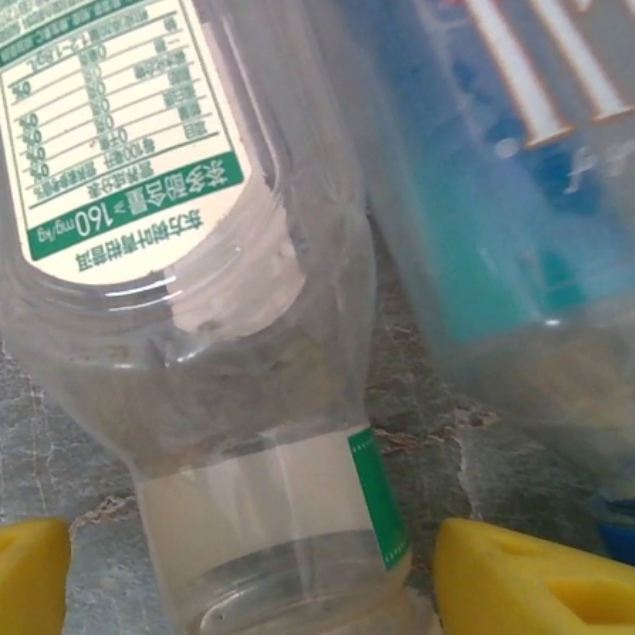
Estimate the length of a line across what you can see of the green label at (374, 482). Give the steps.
Physical size ≈ 1.9 cm
Opposite edges: (359, 431), (399, 560)
Size in pixels = sqrt((399 - 359)^2 + (560 - 431)^2) = 135 px
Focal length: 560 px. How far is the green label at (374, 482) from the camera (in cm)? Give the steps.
Distance = focal length * physical size / size in pixels = 560 * 1.9 / 135 = 7.9 cm
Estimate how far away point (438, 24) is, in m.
0.070
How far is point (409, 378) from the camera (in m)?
0.115
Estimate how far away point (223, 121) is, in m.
0.068
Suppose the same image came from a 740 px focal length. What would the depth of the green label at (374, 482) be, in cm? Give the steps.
Distance = focal length * physical size / size in pixels = 740 * 1.9 / 135 = 10.4 cm
